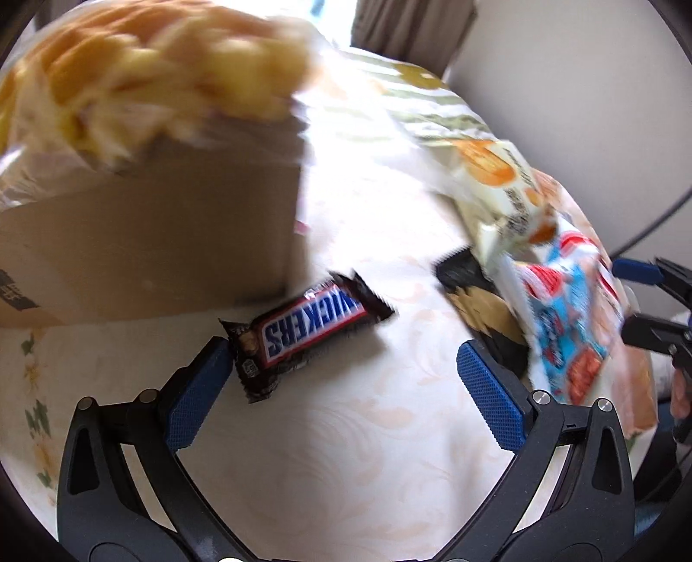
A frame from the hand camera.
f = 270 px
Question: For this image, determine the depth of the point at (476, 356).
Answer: Approx. 9.0 centimetres

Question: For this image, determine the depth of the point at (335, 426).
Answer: Approx. 10.8 centimetres

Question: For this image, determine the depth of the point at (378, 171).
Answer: Approx. 19.9 centimetres

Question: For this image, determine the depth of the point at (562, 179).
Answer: Approx. 61.5 centimetres

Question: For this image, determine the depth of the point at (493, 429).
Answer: Approx. 6.9 centimetres

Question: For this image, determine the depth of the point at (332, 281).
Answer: Approx. 12.6 centimetres

